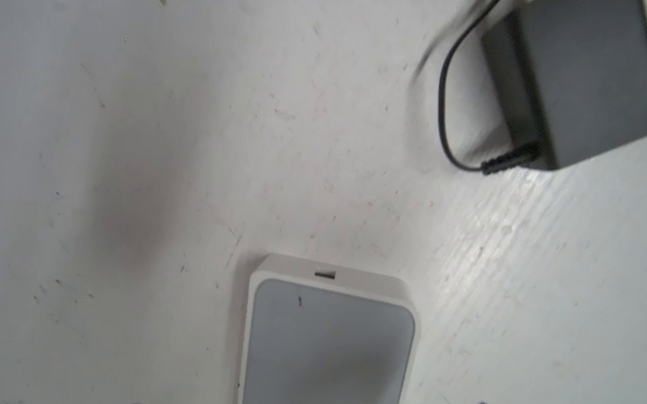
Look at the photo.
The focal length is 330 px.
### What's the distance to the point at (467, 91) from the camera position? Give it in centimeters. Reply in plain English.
The estimated depth of the point at (467, 91) from the camera is 13.4 centimeters.

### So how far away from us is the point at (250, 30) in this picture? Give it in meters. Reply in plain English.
The estimated depth of the point at (250, 30) from the camera is 0.140 meters.

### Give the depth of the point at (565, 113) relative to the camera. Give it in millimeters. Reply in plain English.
Along the camera's viewing axis, the point at (565, 113) is 110 millimeters out.

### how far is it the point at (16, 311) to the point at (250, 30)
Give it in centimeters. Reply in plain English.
Between the point at (16, 311) and the point at (250, 30), the distance is 19.2 centimeters.

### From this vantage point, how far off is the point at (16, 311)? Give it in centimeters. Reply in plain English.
The estimated depth of the point at (16, 311) from the camera is 17.5 centimeters.

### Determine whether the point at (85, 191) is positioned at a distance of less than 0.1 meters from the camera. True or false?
False.

